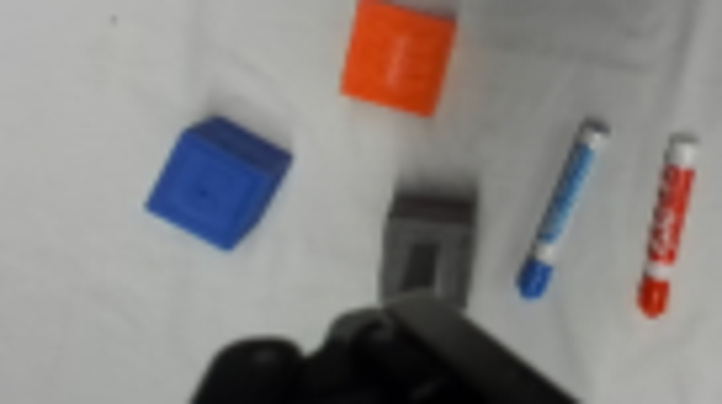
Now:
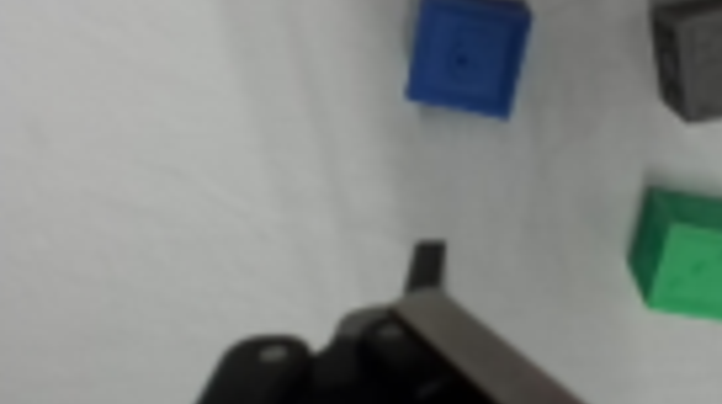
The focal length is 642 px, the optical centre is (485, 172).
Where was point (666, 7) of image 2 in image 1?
[403, 198]
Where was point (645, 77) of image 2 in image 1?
[377, 246]
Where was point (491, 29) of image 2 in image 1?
[234, 175]
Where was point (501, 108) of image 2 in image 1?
[227, 243]
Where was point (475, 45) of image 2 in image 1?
[216, 184]
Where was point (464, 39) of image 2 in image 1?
[209, 176]
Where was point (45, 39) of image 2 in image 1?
out of view
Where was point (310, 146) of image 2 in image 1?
[66, 212]
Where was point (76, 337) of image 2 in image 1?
out of view
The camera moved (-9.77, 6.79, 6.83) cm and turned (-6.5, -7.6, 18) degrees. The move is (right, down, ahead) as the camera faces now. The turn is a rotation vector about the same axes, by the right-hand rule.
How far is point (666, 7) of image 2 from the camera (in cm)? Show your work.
In image 1: (403, 198)
Lens distortion: small
With the camera's turn undone = (403, 198) rotated by (6.5, 7.6, -18) degrees = (488, 137)
Disparity in x = 488 − 666 = -178 px
Pixels from centre = 488 − 485 = 3 px
Depth = (focal length × move right − pixels from centre × move ahead) ÷ disparity = (642 × (-9.77) − 3 × 6.83) ÷ (-178) = (-6272.34 − 20.49) ÷ (-178) = -6292.83 ÷ (-178) = 35.4 cm
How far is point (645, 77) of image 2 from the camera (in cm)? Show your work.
In image 1: (377, 246)
Lens distortion: small
With the camera's turn undone = (377, 246) rotated by (6.5, 7.6, -18) degrees = (479, 189)
Disparity in x = 479 − 645 = -166 px
Pixels from centre = 479 − 485 = -6 px
Depth = (focal length × move right − pixels from centre × move ahead) ÷ disparity = (642 × (-9.77) − (-6) × 6.83) ÷ (-166) = (-6272.34 − (-40.98)) ÷ (-166) = -6231.36 ÷ (-166) = 37.5 cm
